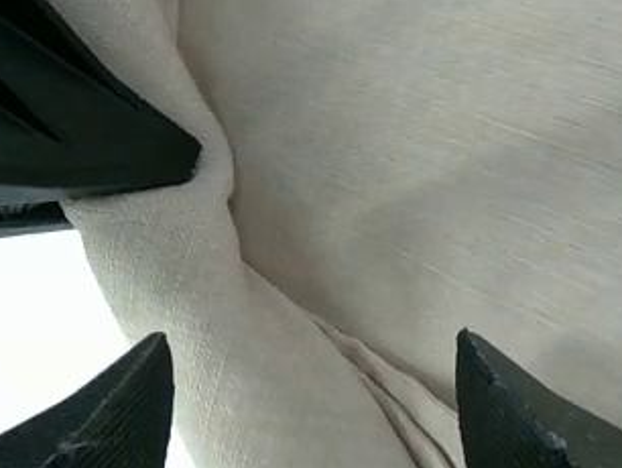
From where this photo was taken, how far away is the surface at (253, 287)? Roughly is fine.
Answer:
About 20 centimetres from the camera.
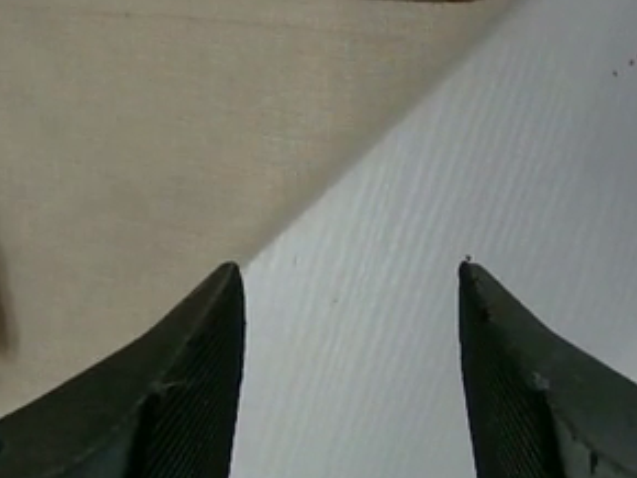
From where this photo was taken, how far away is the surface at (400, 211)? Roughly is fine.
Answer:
About 27 centimetres from the camera.
